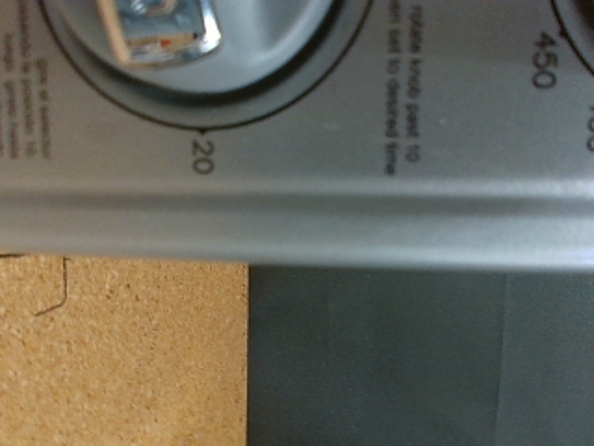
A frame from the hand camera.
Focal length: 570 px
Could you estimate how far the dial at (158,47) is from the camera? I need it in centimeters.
Approximately 5.1 centimeters.

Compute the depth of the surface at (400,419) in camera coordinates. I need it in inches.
The depth is 16.9 inches.

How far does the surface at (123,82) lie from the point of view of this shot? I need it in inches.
Close to 2.8 inches.

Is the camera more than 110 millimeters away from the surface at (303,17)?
no

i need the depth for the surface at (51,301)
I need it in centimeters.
Around 22.1 centimeters.

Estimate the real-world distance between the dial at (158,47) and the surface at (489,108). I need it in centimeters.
It comes to 3.8 centimeters.

